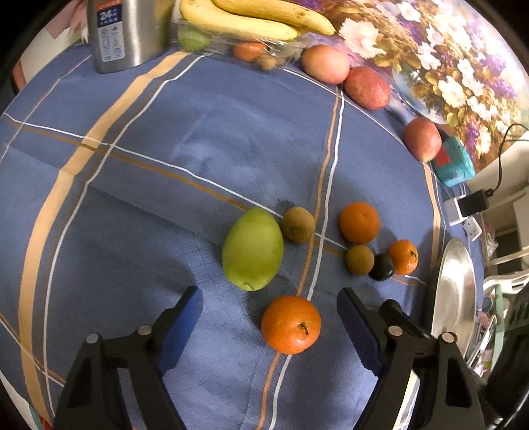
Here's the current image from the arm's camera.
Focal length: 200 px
If the image is turned a quarter turn counterclockwise, does the green mango end up higher or lower than the dark plum?
Lower
Suppose the dark plum moved straight down the image without any sideways drift. Would it end up in the left half of the frame?
No
After exchanging the positions of the dark plum and the orange at (291, 324), would the camera see the orange at (291, 324) as the nearer of the two?
No
